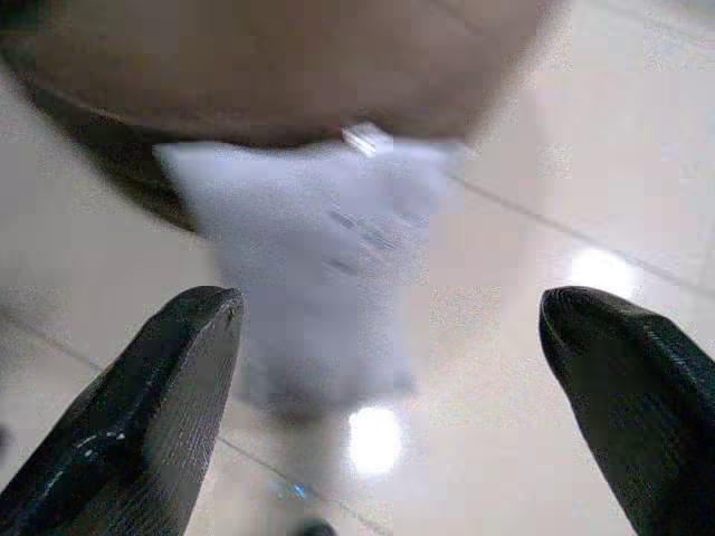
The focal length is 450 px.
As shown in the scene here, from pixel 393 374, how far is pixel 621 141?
60.9cm

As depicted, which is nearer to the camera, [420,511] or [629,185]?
[420,511]

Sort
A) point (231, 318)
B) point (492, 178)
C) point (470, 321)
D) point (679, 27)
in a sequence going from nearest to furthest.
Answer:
point (231, 318) < point (470, 321) < point (492, 178) < point (679, 27)

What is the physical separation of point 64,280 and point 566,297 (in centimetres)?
88.5

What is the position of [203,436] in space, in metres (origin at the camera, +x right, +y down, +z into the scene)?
(-0.027, 0.031, 0.082)

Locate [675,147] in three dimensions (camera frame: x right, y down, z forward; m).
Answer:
(0.576, -0.210, 0.810)

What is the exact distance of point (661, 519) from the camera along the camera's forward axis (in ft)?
0.222

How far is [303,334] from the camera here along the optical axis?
0.484 metres

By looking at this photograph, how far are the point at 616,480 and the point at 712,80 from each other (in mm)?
1058

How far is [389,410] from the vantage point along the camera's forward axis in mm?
642

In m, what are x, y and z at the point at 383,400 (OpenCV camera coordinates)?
(0.038, 0.180, 0.601)

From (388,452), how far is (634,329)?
604mm

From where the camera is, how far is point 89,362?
72.2 cm

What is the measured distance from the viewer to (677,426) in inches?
2.48

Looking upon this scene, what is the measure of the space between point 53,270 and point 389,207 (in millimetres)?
678

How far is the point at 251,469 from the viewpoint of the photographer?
620mm

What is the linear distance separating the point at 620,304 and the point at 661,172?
2.913ft

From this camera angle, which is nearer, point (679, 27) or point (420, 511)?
point (420, 511)

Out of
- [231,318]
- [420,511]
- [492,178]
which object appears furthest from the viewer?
[492,178]

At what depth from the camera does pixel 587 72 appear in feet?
2.779

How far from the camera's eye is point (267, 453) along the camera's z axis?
62.6cm

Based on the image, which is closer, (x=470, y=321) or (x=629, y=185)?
(x=470, y=321)

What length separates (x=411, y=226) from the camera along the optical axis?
42.7 centimetres
